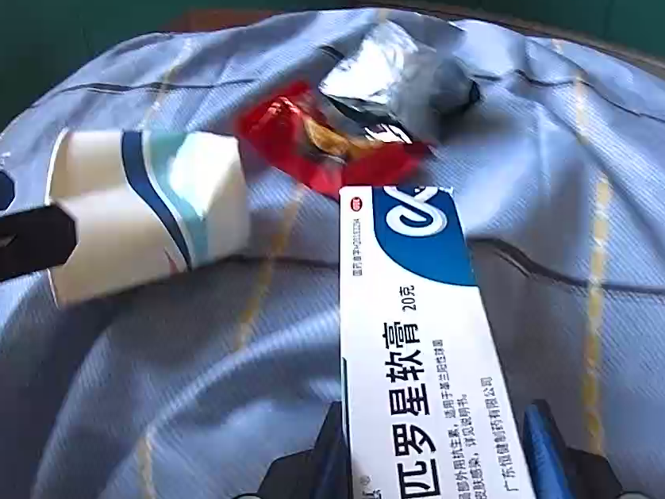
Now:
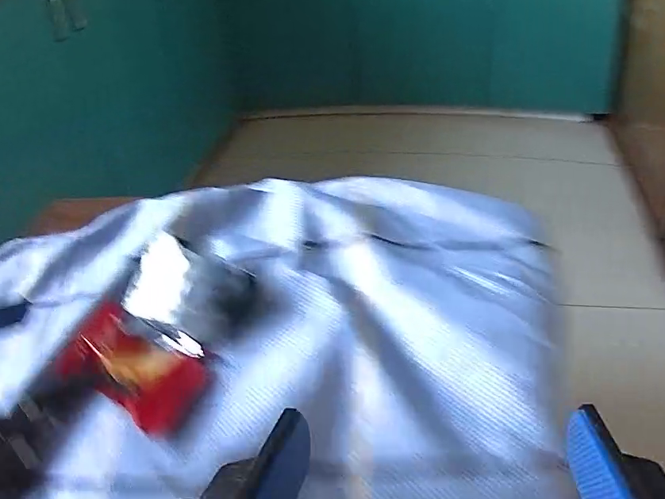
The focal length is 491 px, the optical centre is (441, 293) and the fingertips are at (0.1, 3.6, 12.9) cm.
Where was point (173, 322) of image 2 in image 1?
[388, 106]
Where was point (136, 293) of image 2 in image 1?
[341, 75]
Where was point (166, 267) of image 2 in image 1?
[390, 47]
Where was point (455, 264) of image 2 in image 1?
out of view
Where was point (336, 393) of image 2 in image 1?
[570, 212]
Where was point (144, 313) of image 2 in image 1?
[348, 96]
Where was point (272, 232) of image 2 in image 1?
[483, 60]
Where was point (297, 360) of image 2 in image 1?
[527, 174]
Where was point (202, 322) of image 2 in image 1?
[421, 114]
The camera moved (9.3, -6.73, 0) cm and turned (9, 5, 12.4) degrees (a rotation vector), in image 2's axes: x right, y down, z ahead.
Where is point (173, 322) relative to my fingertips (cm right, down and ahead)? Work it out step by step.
Same point in image 1: (388, 106)
Lens distortion: too large to triangulate
Depth by eye ≈ 25.8 cm
Right of the camera ≈ -15.8 cm
Down from the camera ≈ 1.8 cm
Offset = (right, down, depth) − fingertips = (-15.8, 1.8, 25.8) − (0.1, 3.6, 12.9) = (-15.9, -1.8, 12.9) cm
Is that point where the fingertips would close? no
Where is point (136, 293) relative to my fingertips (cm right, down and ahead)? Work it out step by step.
Same point in image 1: (341, 75)
Lens distortion: too large to triangulate
Depth by eye ≈ 26.1 cm
Right of the camera ≈ -18.9 cm
Down from the camera ≈ 0.0 cm
Offset = (right, down, depth) − fingertips = (-18.9, 0.0, 26.1) − (0.1, 3.6, 12.9) = (-19.0, -3.6, 13.2) cm
Is that point where the fingertips would close? no
